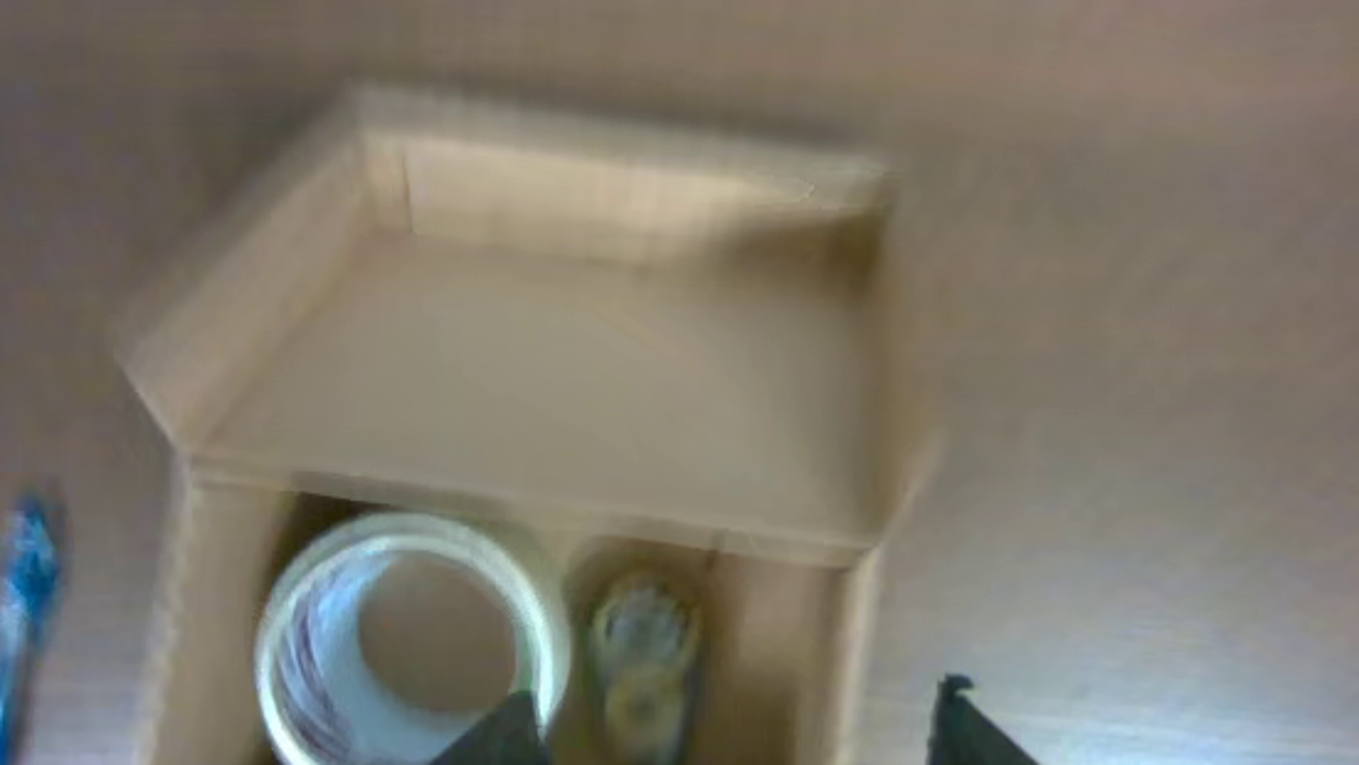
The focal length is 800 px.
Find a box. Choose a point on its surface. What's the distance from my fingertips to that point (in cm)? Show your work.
Where the fingertips would meet: at (735, 733), depth ≈ 9.5 cm
Box: at (516, 319), depth ≈ 28.4 cm
Forward = object depth - fingertip depth = 28.4 - 9.5 = 18.9 cm
Right of the fingertips ≈ -7.8 cm
Down from the fingertips ≈ -7.7 cm
Total distance = √(forward² + right² + down²) = √(18.9² + (-7.8)² + (-7.7)²) = 21.8 cm
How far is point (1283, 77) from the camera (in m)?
0.33
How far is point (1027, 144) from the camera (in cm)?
32.7
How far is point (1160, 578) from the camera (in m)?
0.32
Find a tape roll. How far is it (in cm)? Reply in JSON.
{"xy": [353, 739], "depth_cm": 26.9}
